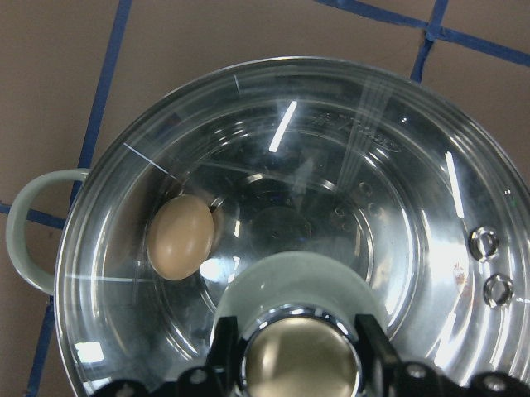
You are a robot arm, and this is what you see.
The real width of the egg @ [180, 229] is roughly 4.3cm.
